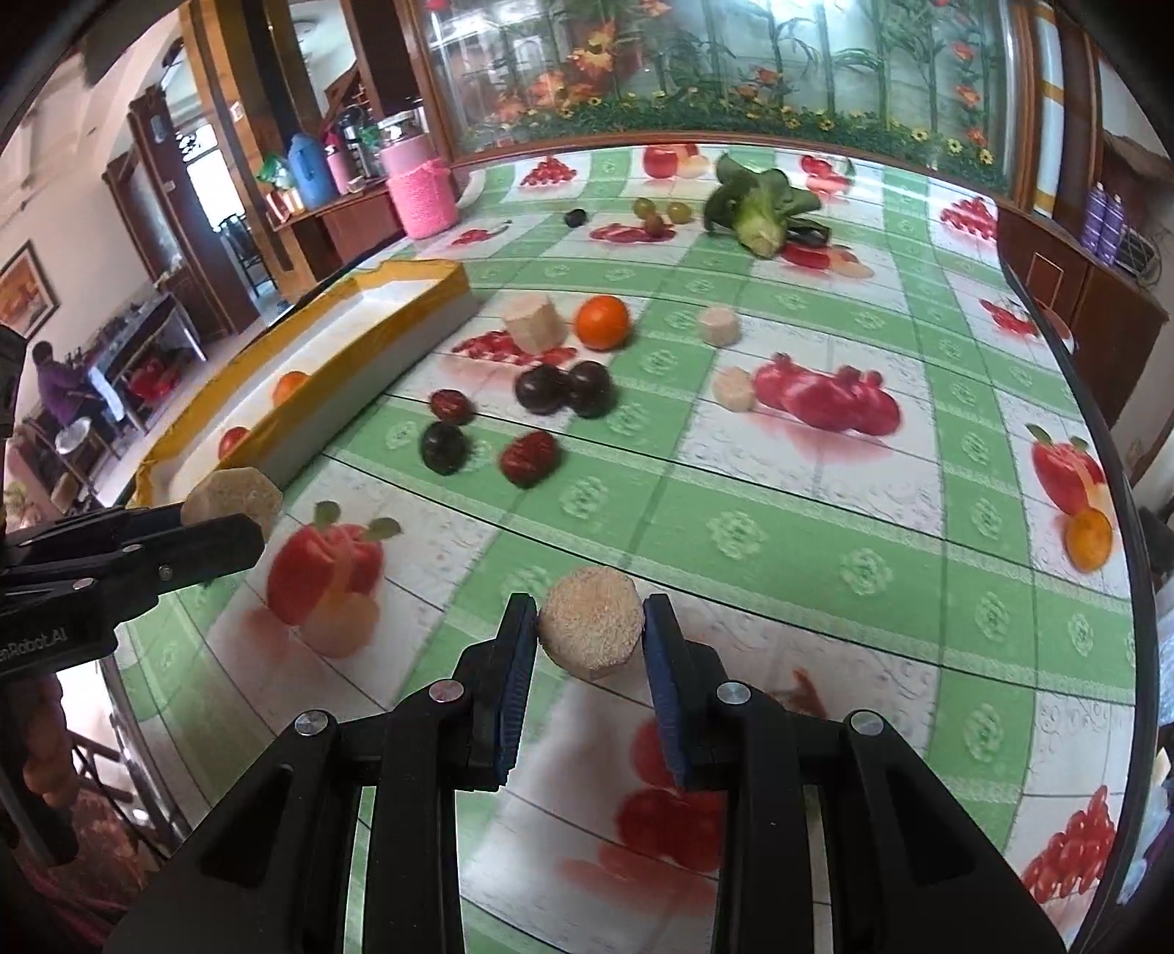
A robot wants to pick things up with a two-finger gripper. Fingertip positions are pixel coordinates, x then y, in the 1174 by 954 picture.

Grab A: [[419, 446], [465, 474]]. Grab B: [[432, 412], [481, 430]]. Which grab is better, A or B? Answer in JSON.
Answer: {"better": "A", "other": "slips"}

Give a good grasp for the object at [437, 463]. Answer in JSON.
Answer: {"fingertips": [[407, 477], [485, 432]]}

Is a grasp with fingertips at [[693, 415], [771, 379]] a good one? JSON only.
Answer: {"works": true}

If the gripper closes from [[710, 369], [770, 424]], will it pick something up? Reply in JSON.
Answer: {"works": true}

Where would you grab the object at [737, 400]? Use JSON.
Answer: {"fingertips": [[691, 391], [773, 401]]}

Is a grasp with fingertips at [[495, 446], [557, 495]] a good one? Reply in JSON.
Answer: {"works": true}

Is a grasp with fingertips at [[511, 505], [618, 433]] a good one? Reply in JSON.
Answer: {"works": false, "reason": "slips"}

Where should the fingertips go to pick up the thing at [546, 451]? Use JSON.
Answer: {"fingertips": [[490, 502], [572, 430]]}

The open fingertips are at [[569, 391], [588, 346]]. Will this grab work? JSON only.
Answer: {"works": false, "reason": "finger_hits_object"}

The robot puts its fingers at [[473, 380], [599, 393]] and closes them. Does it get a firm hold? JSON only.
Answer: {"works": false, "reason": "finger_hits_object"}

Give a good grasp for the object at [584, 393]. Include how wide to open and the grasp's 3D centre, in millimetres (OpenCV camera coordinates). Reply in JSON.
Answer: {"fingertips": [[500, 391], [643, 396]], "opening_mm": 81, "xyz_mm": [-8, -52, 237]}

